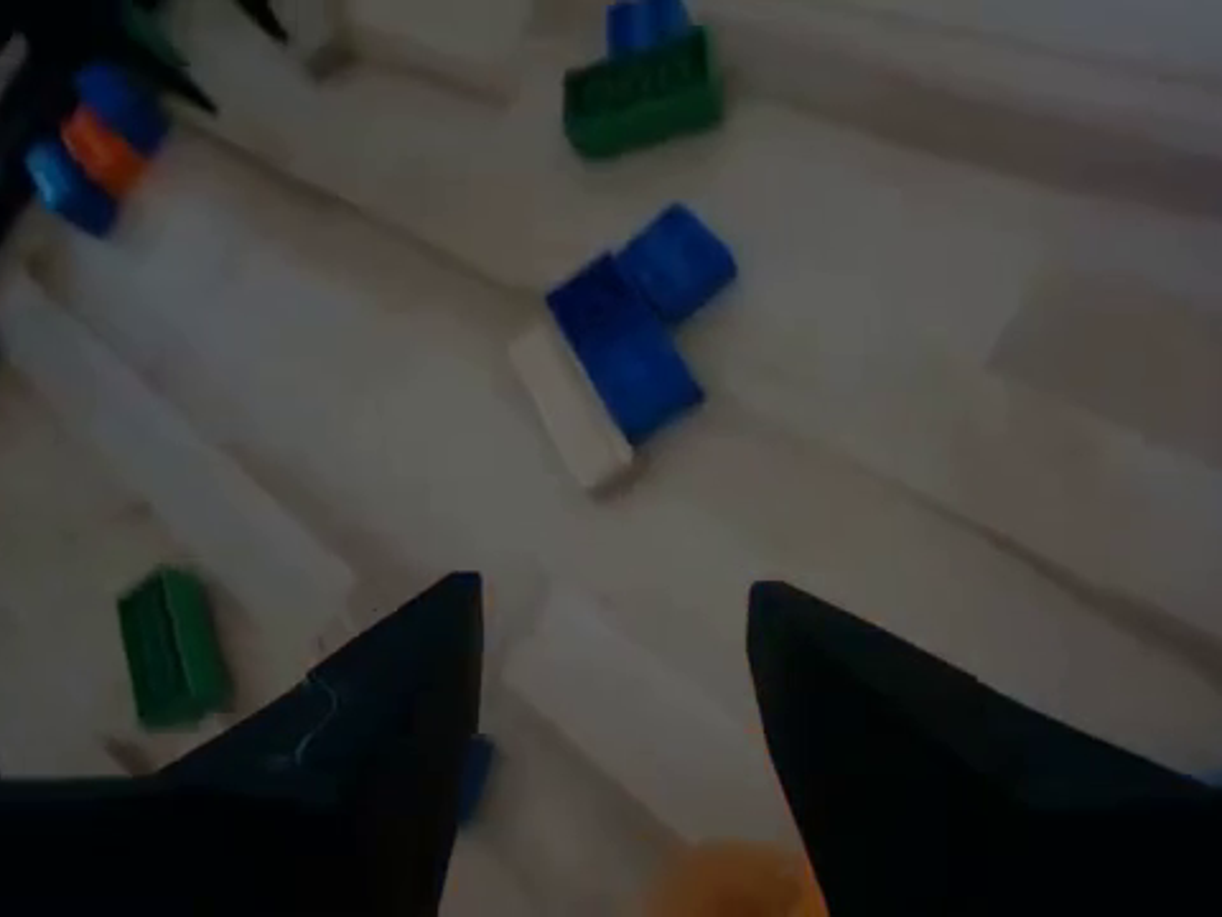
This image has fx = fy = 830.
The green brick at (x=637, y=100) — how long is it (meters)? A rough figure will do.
0.06m.

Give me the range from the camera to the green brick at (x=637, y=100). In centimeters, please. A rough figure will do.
33cm.

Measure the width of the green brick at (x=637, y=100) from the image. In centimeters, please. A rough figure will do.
4cm.

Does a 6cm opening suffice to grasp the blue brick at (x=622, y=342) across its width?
Yes.

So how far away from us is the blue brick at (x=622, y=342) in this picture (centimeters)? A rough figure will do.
30cm.

